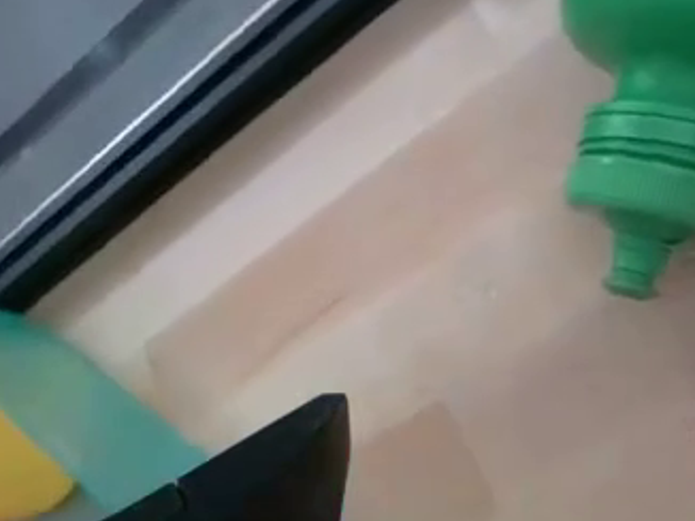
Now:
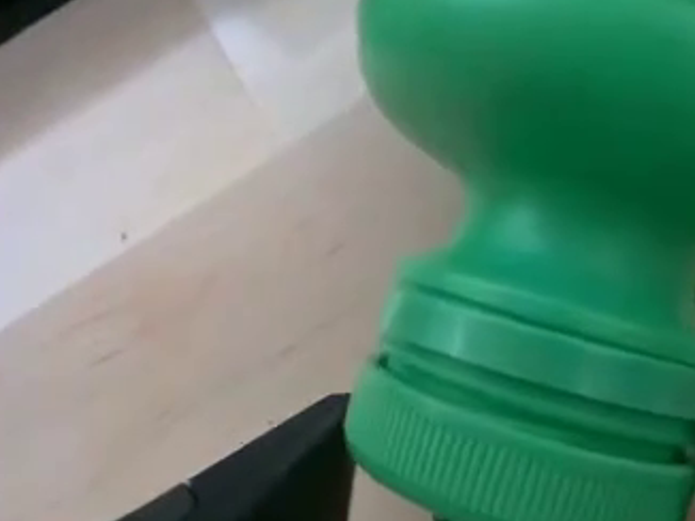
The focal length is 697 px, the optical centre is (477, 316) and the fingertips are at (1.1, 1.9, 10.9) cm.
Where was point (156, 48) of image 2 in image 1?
[441, 20]
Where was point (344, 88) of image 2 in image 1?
[545, 26]
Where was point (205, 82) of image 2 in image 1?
[468, 34]
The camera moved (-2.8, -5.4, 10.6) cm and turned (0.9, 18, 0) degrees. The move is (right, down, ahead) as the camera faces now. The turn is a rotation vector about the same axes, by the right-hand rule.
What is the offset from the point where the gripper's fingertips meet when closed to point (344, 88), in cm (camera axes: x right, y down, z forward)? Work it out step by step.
Same point in image 1: (545, 26)
Lens distortion: small
Without the rotation = (545, 26) rotated by (-0.9, -18, 0) degrees = (324, 33)
Parallax in y = 33 − 88 = -55 px
Pixels from centre = 33 − 316 = -283 px
Depth = (focal length × move down − pixels from centre × move ahead) / parallax = (697 × (-5.4) − (-283) × 10.6) / (-55) = (-3763.8 − (-2999.8)) / (-55) = -764 / (-55) = 13.9 cm
Right of the camera = (x − centre x) × depth / focal length = (344 − 477) × 13.9 / 697 = -2.7 cm
Down from the camera = (y − centre y) × depth / focal length = (88 − 316) × 13.9 / 697 = -4.5 cm
Offset = (right, down, depth) − fingertips = (-2.7, -4.5, 13.9) − (1.1, 1.9, 10.9) = (-3.8, -6.4, 3.0) cm
Would closing now pinch that exact spot? no
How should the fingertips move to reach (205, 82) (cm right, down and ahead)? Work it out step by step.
Same point in image 1: (468, 34)
Lens distortion: small
Without the rotation = (468, 34) rotated by (-0.9, -18, 0) degrees = (241, 31)
Parallax in y = 31 − 82 = -51 px
Pixels from centre = 31 − 316 = -285 px
Depth = (focal length × move down − pixels from centre × move ahead) / parallax = (697 × (-5.4) − (-285) × 10.6) / (-51) = (-3763.8 − (-3021)) / (-51) = -742.8 / (-51) = 14.6 cm
Right of the camera = (x − centre x) × depth / focal length = (205 − 477) × 14.6 / 697 = -5.7 cm
Down from the camera = (y − centre y) × depth / focal length = (82 − 316) × 14.6 / 697 = -4.9 cm
Offset = (right, down, depth) − fingertips = (-5.7, -4.9, 14.6) − (1.1, 1.9, 10.9) = (-6.8, -6.8, 3.7) cm
Would closing now pinch that exact spot? no
